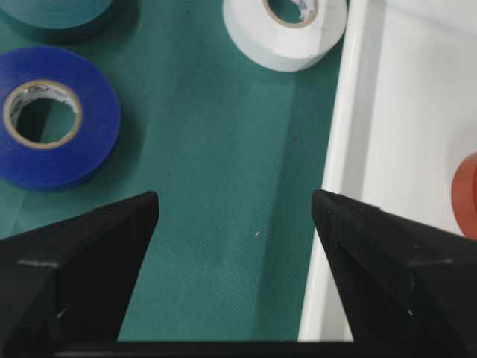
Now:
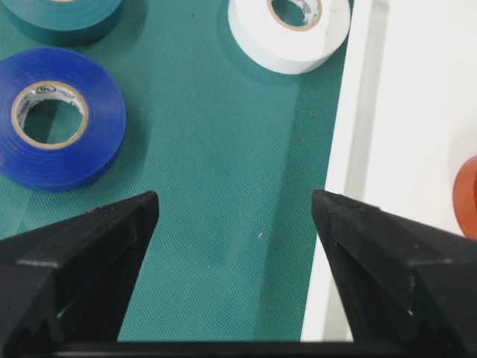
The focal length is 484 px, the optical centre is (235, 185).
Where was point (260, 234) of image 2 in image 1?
[257, 233]
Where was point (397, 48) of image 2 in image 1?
[394, 45]
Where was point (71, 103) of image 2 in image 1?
[65, 102]
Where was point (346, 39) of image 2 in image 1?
[342, 35]
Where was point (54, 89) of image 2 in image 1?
[47, 88]
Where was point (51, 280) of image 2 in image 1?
on the gripper
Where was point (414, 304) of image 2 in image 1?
on the gripper
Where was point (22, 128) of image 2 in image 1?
[15, 128]
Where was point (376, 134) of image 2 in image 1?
[373, 132]
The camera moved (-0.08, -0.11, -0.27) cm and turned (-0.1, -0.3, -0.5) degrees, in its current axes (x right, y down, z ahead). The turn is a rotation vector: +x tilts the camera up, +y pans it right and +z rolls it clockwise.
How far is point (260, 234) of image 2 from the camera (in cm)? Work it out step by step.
Same point in image 1: (257, 233)
Lens distortion: small
Without the rotation = (257, 233) rotated by (0.1, 0.3, 0.5) degrees = (259, 232)
Shift in y = 232 − 234 = -2 px, too small to triangulate
Depth ≈ 27.8 cm
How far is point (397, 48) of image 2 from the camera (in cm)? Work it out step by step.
Same point in image 1: (394, 45)
Lens distortion: small
Without the rotation = (394, 45) rotated by (0.1, 0.3, 0.5) degrees = (398, 45)
Shift in y = 45 − 48 = -3 px, too small to triangulate
Depth ≈ 32.9 cm
